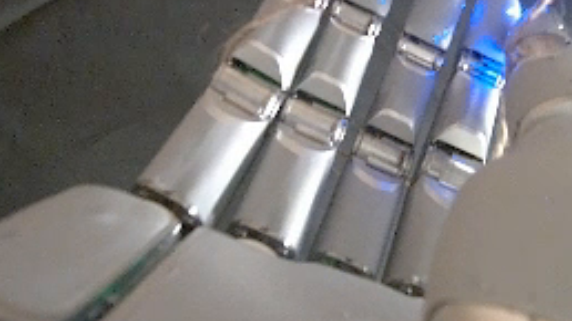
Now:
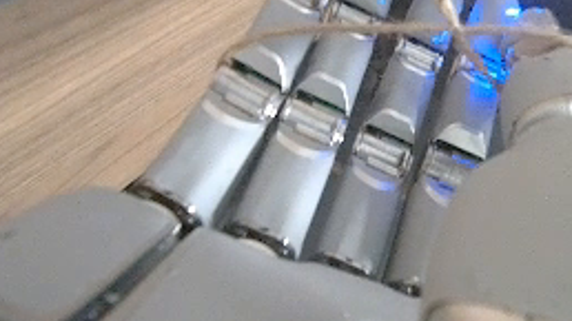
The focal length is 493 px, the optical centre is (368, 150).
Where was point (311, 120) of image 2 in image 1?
moved
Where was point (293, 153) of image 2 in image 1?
moved
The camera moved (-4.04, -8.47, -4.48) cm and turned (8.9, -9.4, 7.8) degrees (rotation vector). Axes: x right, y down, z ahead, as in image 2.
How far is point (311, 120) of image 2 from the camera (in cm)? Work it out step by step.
Match in image 1: it moved, so can't triangulate
Depth by eye ≈ 11.0 cm
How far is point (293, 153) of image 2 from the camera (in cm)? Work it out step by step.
Match in image 1: it moved, so can't triangulate
Depth by eye ≈ 10.5 cm
